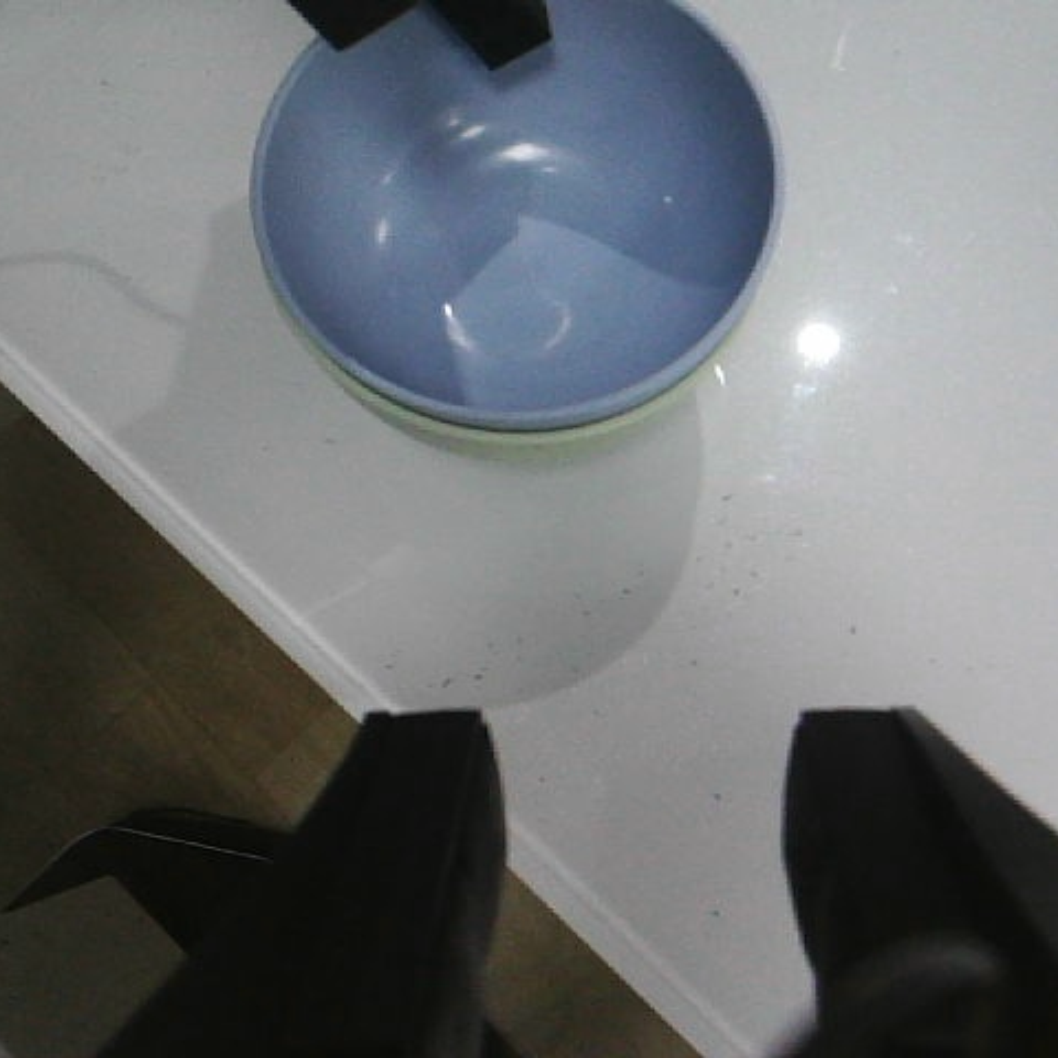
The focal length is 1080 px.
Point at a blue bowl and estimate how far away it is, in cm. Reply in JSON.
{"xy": [525, 243], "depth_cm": 34.0}
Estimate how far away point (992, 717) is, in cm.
29.2
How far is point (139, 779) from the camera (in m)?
0.992
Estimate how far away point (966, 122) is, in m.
0.379
